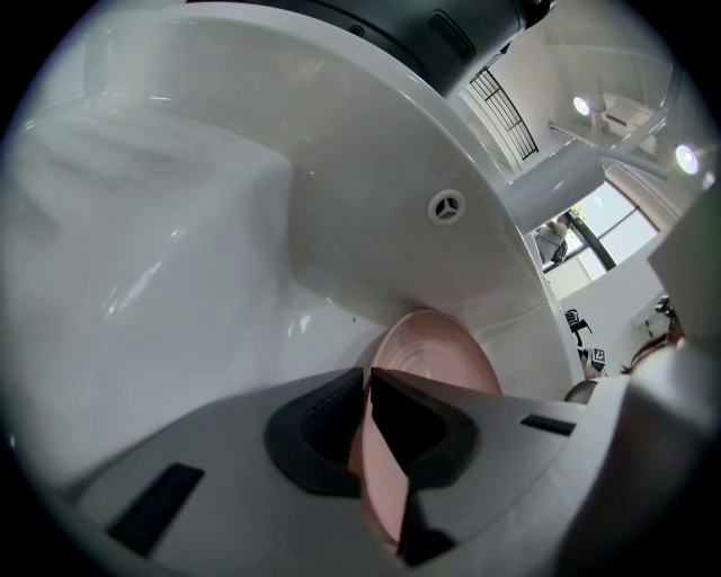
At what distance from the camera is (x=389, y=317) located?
0.572ft

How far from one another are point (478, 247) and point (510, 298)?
0.128m

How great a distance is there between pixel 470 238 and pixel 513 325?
0.235 m

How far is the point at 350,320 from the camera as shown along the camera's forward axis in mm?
153

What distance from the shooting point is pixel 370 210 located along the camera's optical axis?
0.104 metres

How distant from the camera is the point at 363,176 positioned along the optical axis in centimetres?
8.8

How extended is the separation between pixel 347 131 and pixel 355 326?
14.3cm

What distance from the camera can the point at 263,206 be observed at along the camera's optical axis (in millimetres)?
71

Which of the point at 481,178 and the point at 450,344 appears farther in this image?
the point at 450,344

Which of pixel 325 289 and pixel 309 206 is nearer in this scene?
pixel 309 206

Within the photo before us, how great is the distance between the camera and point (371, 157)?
8.0 centimetres

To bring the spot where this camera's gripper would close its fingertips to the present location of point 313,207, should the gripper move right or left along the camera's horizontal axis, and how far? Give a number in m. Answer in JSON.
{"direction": "left", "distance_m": 0.038}

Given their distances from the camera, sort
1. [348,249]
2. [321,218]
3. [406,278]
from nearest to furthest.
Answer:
1. [321,218]
2. [348,249]
3. [406,278]

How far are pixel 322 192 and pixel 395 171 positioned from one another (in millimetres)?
45

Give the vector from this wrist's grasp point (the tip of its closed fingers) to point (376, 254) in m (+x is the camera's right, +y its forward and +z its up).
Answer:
(0.003, 0.020, 0.079)

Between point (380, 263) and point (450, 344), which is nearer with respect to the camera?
point (380, 263)

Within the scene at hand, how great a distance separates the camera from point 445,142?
74mm

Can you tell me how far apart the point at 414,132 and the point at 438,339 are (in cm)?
20.3

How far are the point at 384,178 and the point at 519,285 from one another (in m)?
0.213

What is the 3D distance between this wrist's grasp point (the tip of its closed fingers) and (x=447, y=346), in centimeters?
13.5

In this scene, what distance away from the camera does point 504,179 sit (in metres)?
0.146

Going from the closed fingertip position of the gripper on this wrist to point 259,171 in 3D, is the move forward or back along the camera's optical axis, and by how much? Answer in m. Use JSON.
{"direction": "back", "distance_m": 0.048}

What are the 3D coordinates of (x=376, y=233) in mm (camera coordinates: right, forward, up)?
(10, 117, 38)

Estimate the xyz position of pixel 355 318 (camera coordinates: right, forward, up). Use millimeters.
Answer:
(-7, 159, -29)

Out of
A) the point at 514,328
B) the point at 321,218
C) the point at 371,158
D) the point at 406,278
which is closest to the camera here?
the point at 371,158

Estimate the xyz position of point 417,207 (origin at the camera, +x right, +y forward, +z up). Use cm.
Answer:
(3.6, 10.4, 5.3)

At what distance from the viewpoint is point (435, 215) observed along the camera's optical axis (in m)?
0.109
